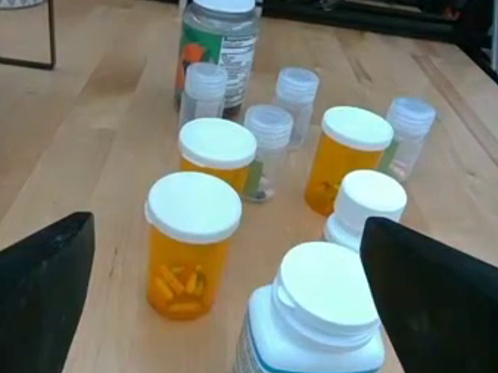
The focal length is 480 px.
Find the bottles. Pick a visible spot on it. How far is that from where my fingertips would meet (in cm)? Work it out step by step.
Where the fingertips would meet: pixel (231, 238), depth ~ 11.0 cm
Bottles: pixel (195, 243), depth ~ 22.7 cm
Forward = object depth - fingertip depth = 22.7 - 11.0 = 11.7 cm
Right of the fingertips ~ -0.6 cm
Down from the fingertips ~ 2.3 cm
Straight-line distance = sqrt(forward**2 + right**2 + down**2) = sqrt(11.7**2 + (-0.6)**2 + 2.3**2) = 11.9 cm
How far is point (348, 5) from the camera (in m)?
0.758
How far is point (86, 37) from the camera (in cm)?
58.7
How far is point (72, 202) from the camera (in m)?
0.327
